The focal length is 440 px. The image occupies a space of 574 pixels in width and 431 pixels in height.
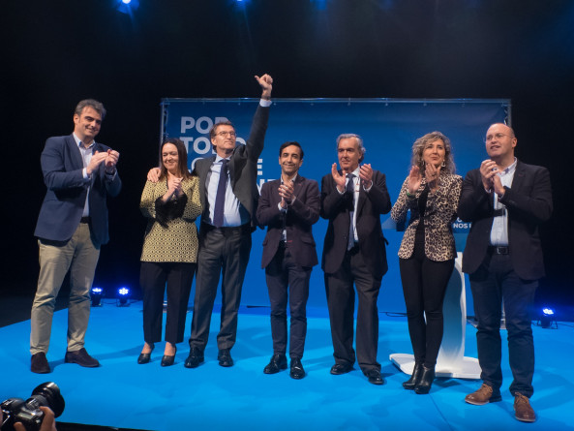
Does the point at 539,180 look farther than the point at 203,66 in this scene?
No

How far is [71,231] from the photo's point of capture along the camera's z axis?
312 centimetres

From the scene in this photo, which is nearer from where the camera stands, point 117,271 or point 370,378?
point 370,378

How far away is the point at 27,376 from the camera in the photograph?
295cm

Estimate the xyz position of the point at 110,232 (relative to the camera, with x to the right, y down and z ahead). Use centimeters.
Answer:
(-251, 25, 627)

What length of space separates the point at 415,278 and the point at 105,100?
16.8ft

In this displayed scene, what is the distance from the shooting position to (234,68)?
5791 millimetres

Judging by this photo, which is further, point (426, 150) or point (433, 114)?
point (433, 114)

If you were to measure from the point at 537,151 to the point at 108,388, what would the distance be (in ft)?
17.0

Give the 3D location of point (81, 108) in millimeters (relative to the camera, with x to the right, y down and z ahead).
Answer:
(-1508, -783, 3229)

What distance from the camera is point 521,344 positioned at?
2.54 meters

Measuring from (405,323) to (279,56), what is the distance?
144 inches

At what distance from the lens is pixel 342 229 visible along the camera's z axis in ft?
10.2

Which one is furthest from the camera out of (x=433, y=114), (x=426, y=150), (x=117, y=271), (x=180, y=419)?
(x=117, y=271)

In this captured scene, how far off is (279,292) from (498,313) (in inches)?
57.0

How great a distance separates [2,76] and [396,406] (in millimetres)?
6354

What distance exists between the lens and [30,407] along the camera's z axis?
1.21 meters

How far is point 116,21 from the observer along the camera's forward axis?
5718mm

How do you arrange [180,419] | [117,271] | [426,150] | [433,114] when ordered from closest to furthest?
[180,419] → [426,150] → [433,114] → [117,271]

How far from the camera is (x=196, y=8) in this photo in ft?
18.0

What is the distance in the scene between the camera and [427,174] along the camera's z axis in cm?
292

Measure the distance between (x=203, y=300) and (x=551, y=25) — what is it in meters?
5.03

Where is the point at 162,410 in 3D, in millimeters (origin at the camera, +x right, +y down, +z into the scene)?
(-690, 1076, 2430)
